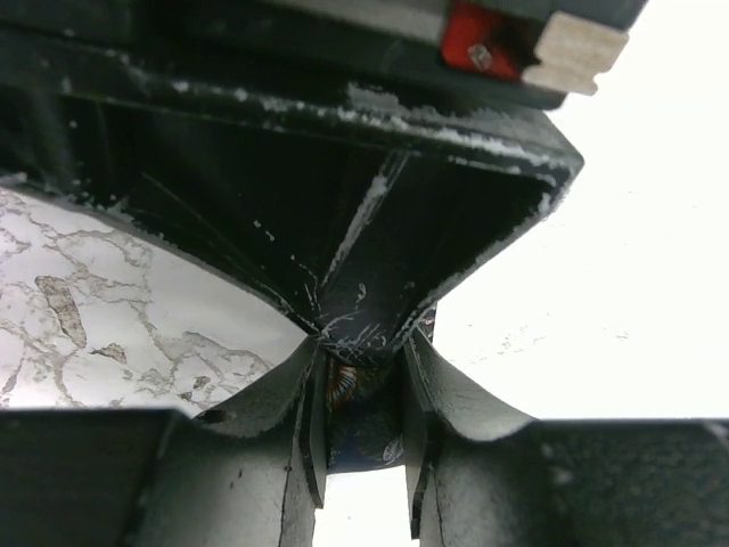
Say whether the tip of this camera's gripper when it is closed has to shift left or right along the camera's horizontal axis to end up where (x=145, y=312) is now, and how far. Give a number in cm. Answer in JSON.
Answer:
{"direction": "left", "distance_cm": 7.5}

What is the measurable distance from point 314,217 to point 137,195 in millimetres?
28

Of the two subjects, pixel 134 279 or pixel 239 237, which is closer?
pixel 239 237

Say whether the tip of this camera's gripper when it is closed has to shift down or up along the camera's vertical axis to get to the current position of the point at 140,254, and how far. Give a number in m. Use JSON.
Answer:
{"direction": "up", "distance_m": 0.025}

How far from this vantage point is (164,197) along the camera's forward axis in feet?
0.229

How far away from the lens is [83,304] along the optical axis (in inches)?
5.84

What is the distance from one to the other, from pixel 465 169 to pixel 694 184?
0.449 ft

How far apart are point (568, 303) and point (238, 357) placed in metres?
0.123

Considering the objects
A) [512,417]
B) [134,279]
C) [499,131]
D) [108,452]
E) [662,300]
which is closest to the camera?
[108,452]

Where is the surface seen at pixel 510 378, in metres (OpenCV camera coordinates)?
(0.054, 0.040, 0.172)

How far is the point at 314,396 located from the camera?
0.299 feet

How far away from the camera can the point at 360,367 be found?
0.119 metres

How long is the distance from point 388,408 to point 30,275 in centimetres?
12.3

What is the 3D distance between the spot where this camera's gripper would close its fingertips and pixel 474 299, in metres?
0.042

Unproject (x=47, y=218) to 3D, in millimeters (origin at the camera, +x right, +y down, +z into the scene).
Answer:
(-103, -18, 141)

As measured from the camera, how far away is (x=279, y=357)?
0.525ft

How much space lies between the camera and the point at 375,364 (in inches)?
4.56

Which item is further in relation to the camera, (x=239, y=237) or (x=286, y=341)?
(x=286, y=341)

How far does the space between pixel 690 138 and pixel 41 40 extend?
7.32 inches

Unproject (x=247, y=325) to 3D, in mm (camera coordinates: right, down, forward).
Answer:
(-43, 17, 156)

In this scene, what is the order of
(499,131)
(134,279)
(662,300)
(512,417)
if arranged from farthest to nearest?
(662,300), (134,279), (512,417), (499,131)

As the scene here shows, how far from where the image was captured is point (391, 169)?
6.7 cm

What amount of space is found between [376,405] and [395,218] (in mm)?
67

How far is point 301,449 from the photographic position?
0.075 meters

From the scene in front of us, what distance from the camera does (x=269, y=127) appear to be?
0.047 metres

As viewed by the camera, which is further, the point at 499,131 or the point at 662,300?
the point at 662,300

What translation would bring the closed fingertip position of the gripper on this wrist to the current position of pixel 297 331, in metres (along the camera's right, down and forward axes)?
(-0.024, 0.001, 0.009)
